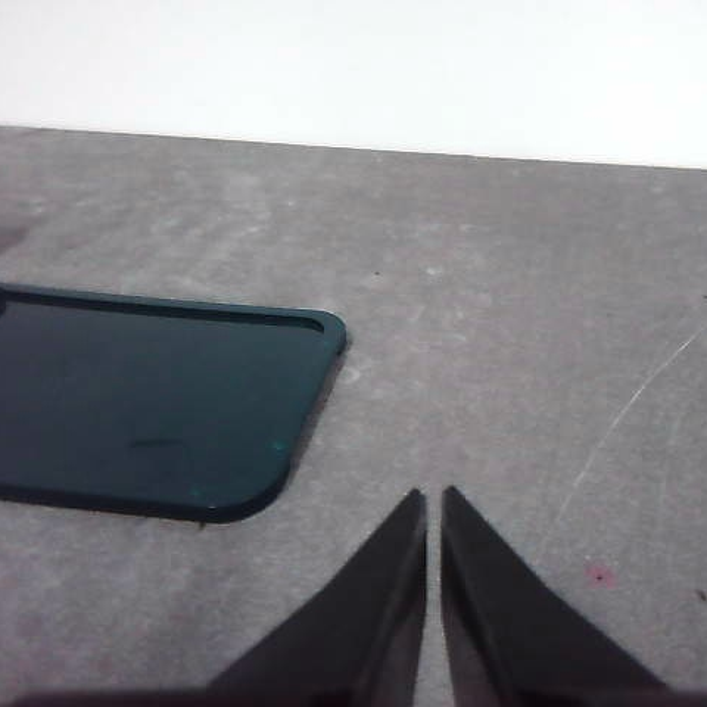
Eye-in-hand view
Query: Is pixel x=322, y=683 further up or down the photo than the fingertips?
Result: down
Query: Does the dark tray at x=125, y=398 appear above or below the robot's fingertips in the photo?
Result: above
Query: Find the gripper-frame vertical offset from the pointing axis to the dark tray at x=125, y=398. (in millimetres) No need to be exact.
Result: 70 down
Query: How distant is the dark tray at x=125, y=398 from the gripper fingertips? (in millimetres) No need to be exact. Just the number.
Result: 260
